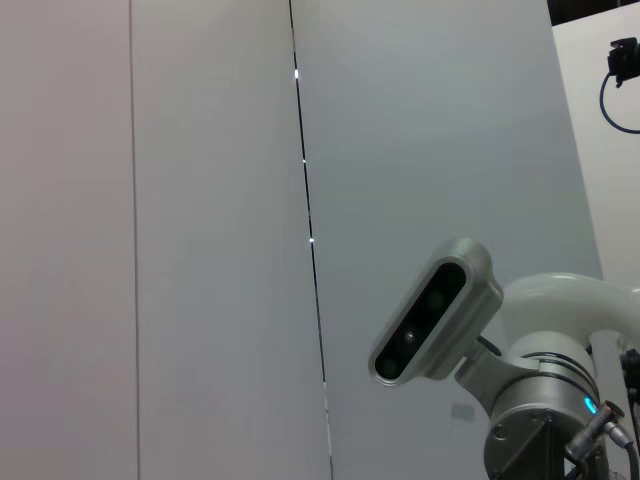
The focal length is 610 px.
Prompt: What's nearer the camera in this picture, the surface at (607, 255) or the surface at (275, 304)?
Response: The surface at (275, 304)

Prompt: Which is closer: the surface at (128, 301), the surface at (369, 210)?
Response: The surface at (128, 301)

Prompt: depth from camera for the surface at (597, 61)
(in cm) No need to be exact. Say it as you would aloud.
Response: Two hundred eight centimetres

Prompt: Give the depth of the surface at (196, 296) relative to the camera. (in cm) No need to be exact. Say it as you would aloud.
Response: Seventy centimetres

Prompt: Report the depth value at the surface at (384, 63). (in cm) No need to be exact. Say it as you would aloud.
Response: Ninety-six centimetres

